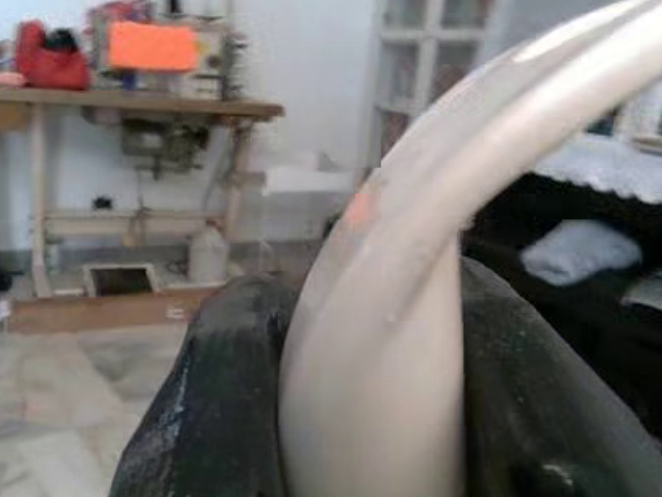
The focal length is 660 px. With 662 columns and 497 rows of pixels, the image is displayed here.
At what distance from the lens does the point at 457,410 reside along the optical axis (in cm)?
6.5

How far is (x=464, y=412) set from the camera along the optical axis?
2.62 inches

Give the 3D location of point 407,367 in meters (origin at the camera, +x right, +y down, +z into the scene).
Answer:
(0.007, 0.011, 0.062)

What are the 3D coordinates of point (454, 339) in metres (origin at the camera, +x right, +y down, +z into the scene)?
(0.012, 0.009, 0.065)

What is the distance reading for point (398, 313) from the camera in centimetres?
6.1

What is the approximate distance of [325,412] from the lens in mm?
63

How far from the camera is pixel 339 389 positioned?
0.062m

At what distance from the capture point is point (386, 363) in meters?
0.062

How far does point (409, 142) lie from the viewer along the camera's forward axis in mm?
70

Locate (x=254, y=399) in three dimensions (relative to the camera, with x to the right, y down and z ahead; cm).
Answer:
(-0.8, 1.6, 6.6)

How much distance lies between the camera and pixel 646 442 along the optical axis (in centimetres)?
6.5

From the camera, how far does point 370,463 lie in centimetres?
6.4
